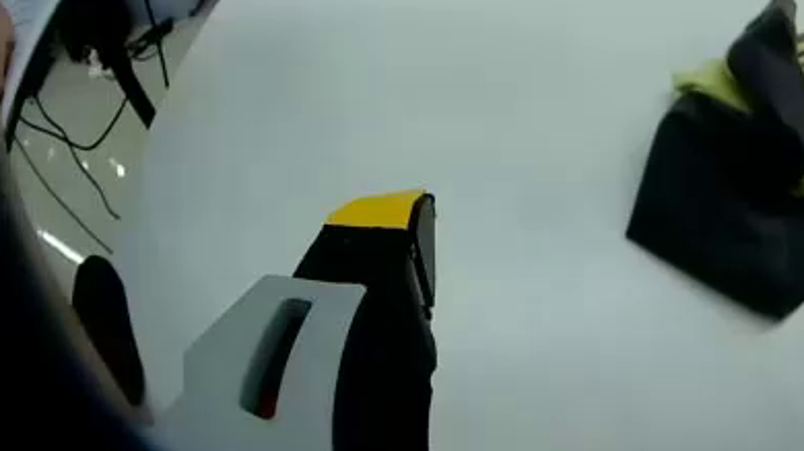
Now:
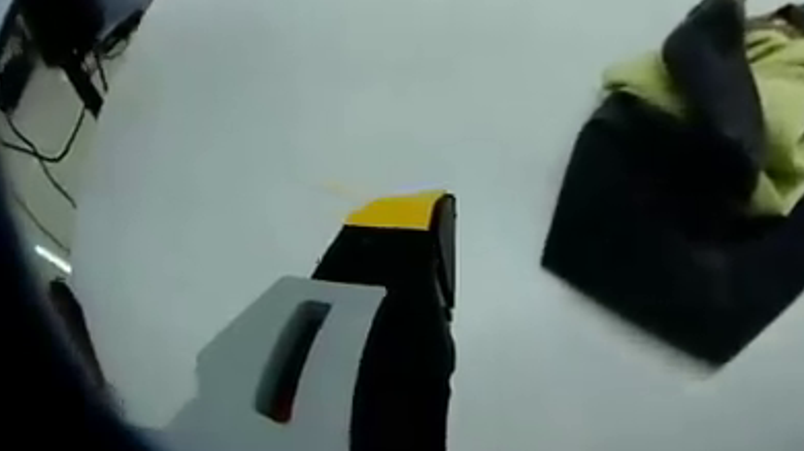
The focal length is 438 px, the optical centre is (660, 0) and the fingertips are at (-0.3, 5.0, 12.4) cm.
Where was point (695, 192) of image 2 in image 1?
[757, 174]
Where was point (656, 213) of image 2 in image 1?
[725, 190]
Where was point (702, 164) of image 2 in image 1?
[763, 149]
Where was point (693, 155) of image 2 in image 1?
[756, 142]
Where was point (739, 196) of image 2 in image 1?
[794, 177]
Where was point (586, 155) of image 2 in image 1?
[665, 143]
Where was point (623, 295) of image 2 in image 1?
[696, 261]
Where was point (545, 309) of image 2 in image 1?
[628, 274]
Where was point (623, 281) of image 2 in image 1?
[698, 247]
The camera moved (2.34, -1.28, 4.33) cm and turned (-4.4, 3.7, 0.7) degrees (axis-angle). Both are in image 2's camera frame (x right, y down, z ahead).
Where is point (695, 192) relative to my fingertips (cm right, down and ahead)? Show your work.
Match in image 1: (757, 174)
Lens distortion: small
Corrected for the turn = (757, 174) rotated by (4.4, -3.7, -0.7) degrees = (727, 133)
Shift in y = 133 - 192 = -59 px
Pixels from centre = 133 - 0 = 133 px
Depth = (focal length * move down - pixels from centre * move ahead) / shift = (438 * (-1.28) - 133 * 4.33) / (-59) = (-560.64 - 575.89) / (-59) = -1136.53 / (-59) = 19.3 cm
Right of the camera: about 1.7 cm
Down from the camera: about 9.1 cm
From the fingertips = (right, down, depth) - fingertips = (1.7, 9.1, 19.3) - (-0.3, 5.0, 12.4) = (2.0, 4.1, 6.9) cm
Between the fingers? no
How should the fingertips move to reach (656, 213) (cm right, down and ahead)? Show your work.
Match in image 1: (725, 190)
Lens distortion: large, but it mostly cancels out here
Corrected for the turn = (725, 190) rotated by (4.4, -3.7, -0.7) degrees = (697, 149)
Shift in y = 149 - 213 = -64 px
Pixels from centre = 149 - 0 = 149 px
Depth = (focal length * move down - pixels from centre * move ahead) / shift = (438 * (-1.28) - 149 * 4.33) / (-64) = (-560.64 - 645.17) / (-64) = -1205.81 / (-64) = 18.8 cm
Right of the camera: about -0.2 cm
Down from the camera: about 9.9 cm
From the fingertips = (right, down, depth) - fingertips = (-0.2, 9.9, 18.8) - (-0.3, 5.0, 12.4) = (0.1, 4.9, 6.4) cm
Between the fingers? no
